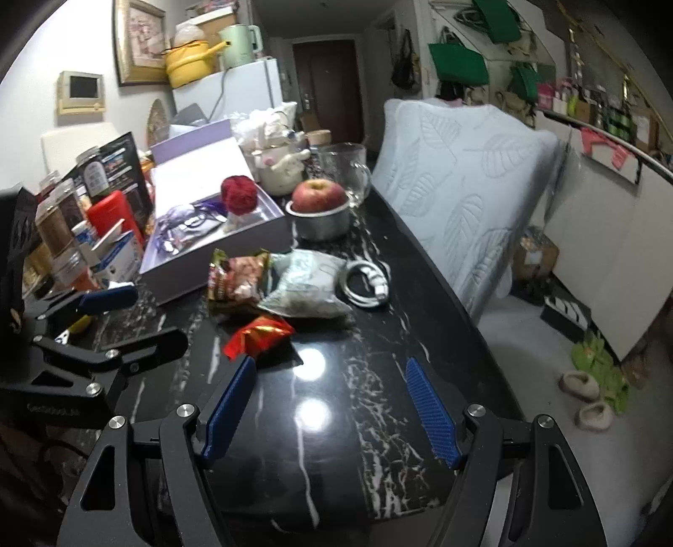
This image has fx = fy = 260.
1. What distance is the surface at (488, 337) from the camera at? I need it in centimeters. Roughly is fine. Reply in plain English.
Its depth is about 103 cm.
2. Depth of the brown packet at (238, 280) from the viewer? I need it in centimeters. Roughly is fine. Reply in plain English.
Close to 26 cm.
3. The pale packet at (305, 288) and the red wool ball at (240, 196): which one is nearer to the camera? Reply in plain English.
That's the pale packet.
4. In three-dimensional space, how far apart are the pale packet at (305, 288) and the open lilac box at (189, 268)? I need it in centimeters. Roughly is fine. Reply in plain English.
Approximately 18 cm.
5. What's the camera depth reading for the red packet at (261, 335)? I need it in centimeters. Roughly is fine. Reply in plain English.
Estimated at 22 cm.
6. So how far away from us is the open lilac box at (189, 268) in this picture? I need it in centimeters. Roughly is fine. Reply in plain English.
Its depth is about 31 cm.
